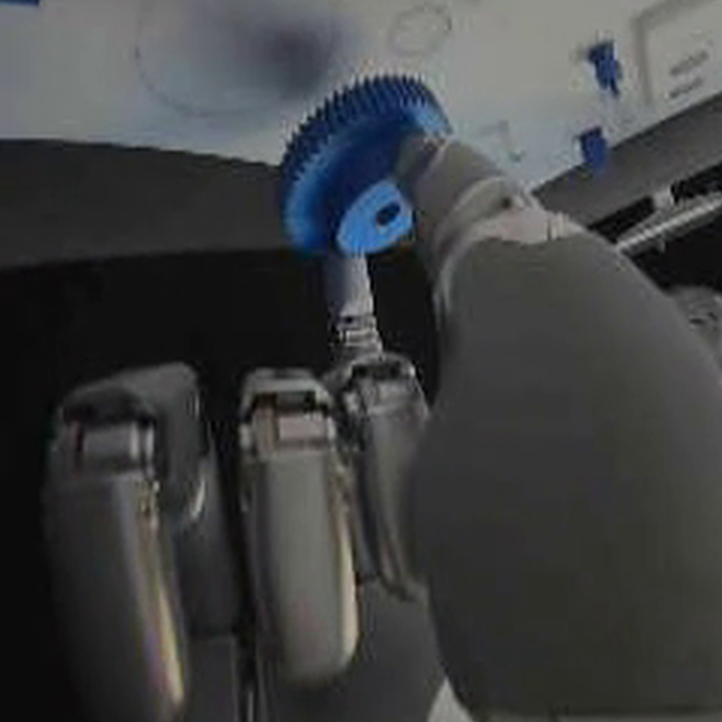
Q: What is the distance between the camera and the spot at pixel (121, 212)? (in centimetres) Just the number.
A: 18.7
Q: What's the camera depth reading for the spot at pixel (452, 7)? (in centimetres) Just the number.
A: 11.9
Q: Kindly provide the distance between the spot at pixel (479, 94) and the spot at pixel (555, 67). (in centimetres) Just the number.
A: 4.1
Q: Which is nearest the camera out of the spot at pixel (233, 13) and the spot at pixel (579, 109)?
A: spot at pixel (233, 13)
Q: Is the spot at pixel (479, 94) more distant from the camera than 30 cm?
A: nope
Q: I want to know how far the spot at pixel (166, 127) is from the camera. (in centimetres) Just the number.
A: 13.7
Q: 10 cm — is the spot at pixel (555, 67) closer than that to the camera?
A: nope
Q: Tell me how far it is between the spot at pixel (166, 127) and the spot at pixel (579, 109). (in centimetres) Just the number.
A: 22.9
